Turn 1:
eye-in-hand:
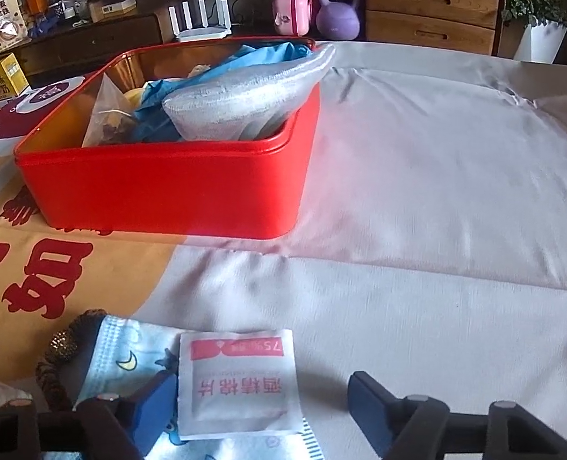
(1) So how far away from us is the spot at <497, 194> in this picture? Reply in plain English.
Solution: Depth: 24.6 centimetres.
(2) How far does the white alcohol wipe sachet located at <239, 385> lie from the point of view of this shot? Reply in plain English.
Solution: Its depth is about 14.3 centimetres.
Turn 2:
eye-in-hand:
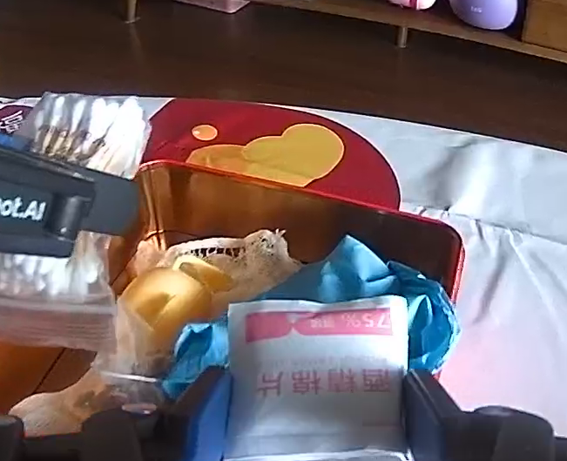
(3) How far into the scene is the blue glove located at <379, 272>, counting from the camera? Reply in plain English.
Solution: Roughly 28.9 centimetres from the viewpoint.
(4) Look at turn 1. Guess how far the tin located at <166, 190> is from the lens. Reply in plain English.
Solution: Somewhere near 20.7 centimetres.
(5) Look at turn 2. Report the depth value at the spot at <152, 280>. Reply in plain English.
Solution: About 30.0 centimetres.
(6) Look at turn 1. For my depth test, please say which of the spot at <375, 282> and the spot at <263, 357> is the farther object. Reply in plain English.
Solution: The more distant is the spot at <375, 282>.
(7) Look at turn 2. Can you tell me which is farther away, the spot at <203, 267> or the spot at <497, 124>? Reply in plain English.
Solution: The farther one is the spot at <497, 124>.
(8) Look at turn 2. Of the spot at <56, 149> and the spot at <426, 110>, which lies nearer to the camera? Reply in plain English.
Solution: Closer: the spot at <56, 149>
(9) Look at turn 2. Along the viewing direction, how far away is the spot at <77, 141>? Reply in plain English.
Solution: That's 19.6 centimetres.
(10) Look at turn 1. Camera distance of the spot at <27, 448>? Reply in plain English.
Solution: That's 5.6 centimetres.
